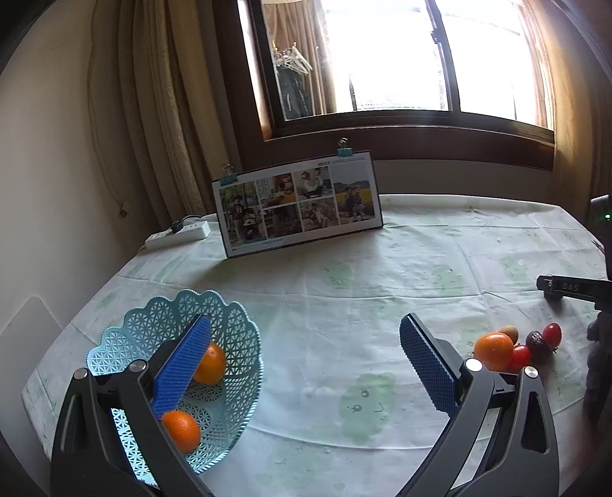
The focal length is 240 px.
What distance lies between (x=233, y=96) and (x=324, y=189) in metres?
0.635

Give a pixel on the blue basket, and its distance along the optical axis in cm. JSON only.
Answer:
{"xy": [237, 325], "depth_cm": 21.6}

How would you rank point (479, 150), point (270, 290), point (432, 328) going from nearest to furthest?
point (432, 328) < point (270, 290) < point (479, 150)

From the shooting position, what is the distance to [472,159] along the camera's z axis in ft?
2.010

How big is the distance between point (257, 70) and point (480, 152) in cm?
87.1

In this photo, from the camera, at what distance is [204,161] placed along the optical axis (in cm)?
76.4

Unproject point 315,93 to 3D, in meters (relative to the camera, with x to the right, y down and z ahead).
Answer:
(0.053, -0.690, 0.862)

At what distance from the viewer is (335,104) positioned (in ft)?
2.817

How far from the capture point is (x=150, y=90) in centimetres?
57.6

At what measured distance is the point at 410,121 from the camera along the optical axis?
70.9 centimetres

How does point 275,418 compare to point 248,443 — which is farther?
point 275,418

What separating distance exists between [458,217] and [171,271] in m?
0.590

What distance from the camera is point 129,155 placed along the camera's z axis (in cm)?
69.1

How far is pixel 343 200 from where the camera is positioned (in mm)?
411

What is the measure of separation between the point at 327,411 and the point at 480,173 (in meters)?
0.850

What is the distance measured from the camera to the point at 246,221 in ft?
1.345

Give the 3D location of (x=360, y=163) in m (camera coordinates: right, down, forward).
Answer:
(0.104, -0.159, 0.398)

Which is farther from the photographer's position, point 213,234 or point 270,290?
point 213,234
